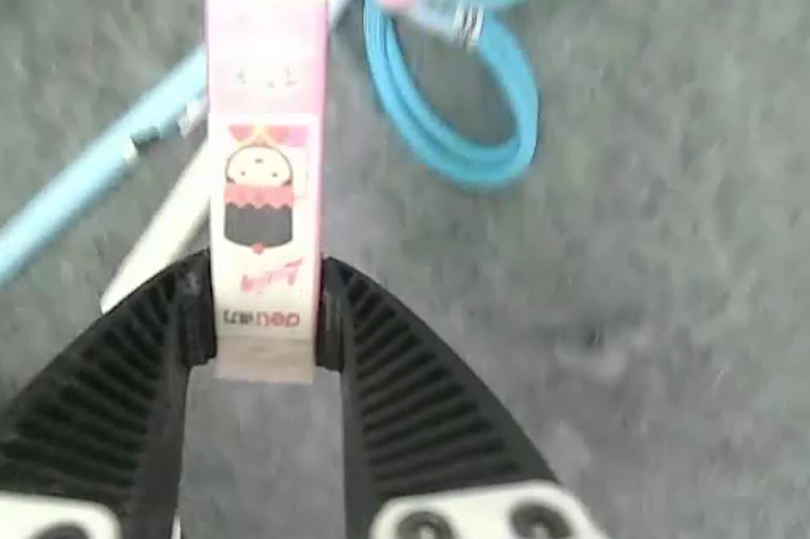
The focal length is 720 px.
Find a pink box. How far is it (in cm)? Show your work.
Location: (265, 29)
Opposite edges: (214, 180), (321, 180)
Apparent size = 321 − 214 = 107 px
Real size ≈ 1.7 cm
Distance from the camera = focal length × real size / apparent size = 720 × 1.7 / 107 = 11.4 cm
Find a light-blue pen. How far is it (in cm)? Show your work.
Location: (96, 171)
Opposite edges: (71, 164), (100, 196)
Apparent size = √((100 − 71)² + (196 − 164)²) = 43 px
Real size ≈ 1.3 cm
Distance from the camera = focal length × real size / apparent size = 720 × 1.3 / 43 = 21.8 cm
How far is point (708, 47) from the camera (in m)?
0.251
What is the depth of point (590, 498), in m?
0.274
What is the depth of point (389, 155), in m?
0.240
